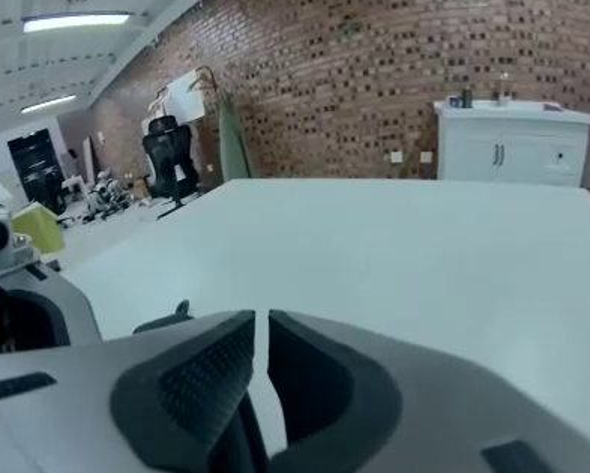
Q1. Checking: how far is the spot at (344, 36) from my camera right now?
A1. approx. 137 cm

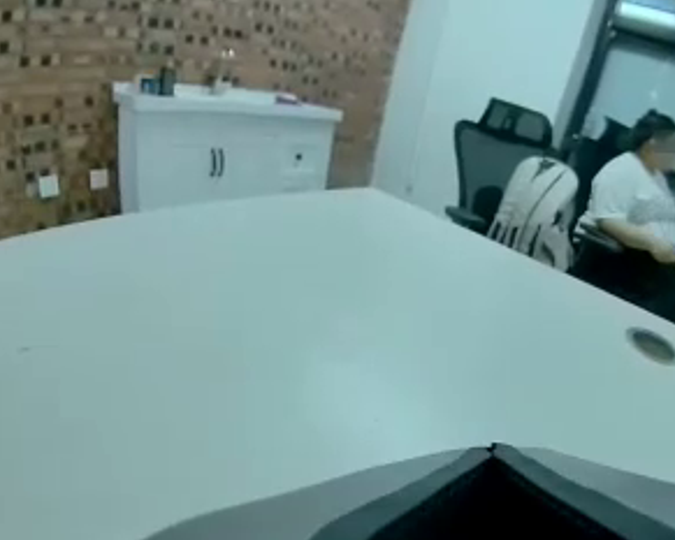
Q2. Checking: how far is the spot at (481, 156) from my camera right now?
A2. approx. 128 cm

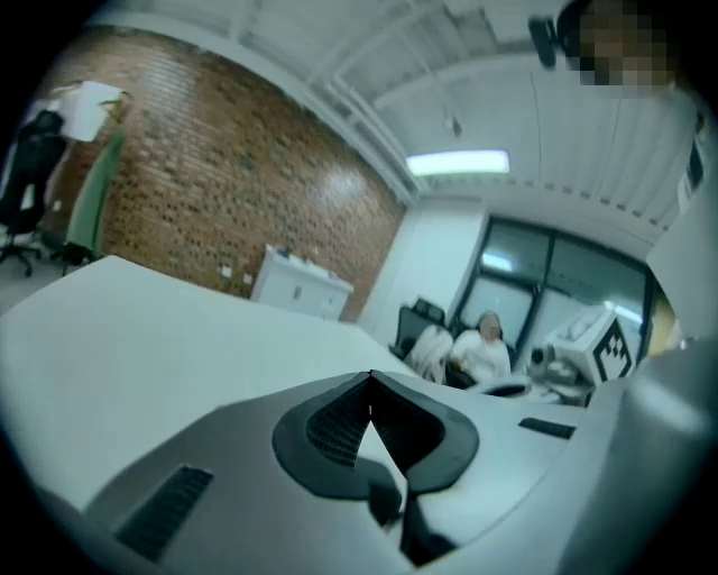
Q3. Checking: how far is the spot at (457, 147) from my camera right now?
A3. approx. 153 cm

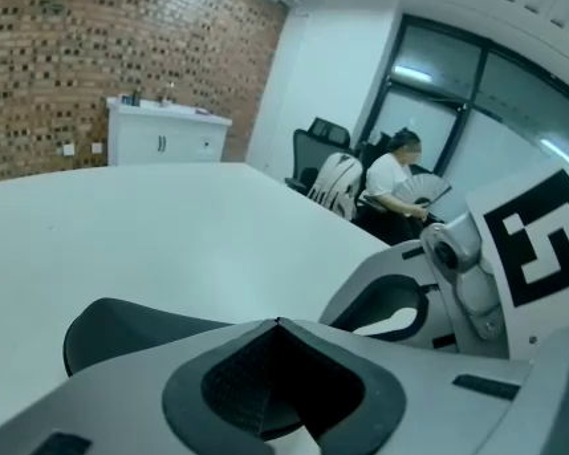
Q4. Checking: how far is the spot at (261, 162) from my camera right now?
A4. approx. 253 cm

